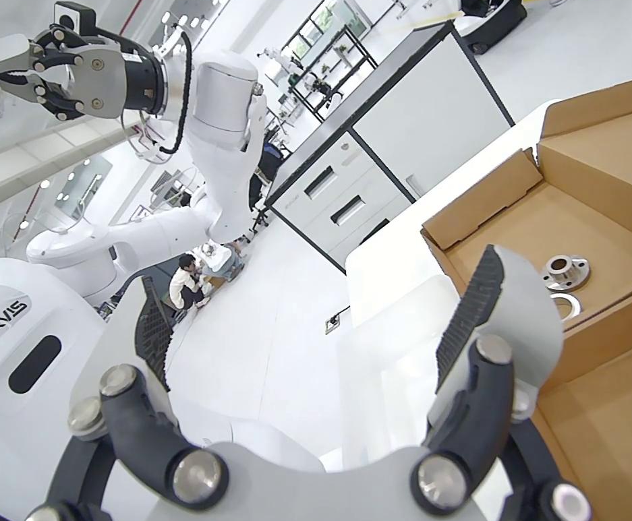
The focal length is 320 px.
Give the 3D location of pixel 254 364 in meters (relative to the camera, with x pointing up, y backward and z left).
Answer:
(-0.843, -2.653, 0.531)

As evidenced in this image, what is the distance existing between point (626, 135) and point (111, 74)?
25.84 inches

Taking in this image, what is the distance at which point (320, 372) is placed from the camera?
1915 millimetres

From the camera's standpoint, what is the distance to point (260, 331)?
2978 mm

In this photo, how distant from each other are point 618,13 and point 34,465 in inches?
120.80

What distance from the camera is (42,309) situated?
0.356 metres

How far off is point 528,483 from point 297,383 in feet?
6.865

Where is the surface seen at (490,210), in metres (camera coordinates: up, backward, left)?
(0.087, -0.553, -0.299)

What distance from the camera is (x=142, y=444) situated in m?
0.063

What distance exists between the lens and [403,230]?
0.768 m

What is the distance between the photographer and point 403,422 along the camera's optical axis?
445 mm

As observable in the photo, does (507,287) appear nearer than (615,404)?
Yes

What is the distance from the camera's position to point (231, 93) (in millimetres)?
407

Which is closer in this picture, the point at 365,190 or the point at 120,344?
the point at 120,344

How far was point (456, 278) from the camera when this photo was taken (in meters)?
0.488

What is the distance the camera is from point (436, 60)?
82.8cm

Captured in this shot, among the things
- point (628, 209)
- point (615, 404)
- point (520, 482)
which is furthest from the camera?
point (628, 209)

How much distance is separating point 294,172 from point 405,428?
78.8 cm

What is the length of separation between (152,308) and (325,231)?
39.67 inches

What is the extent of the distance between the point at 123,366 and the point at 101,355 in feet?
0.041

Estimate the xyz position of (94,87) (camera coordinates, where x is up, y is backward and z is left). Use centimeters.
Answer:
(17.6, -32.2, 22.7)

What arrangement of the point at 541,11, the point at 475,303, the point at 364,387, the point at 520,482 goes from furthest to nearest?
the point at 541,11
the point at 364,387
the point at 475,303
the point at 520,482

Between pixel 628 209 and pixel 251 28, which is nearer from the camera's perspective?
pixel 628 209
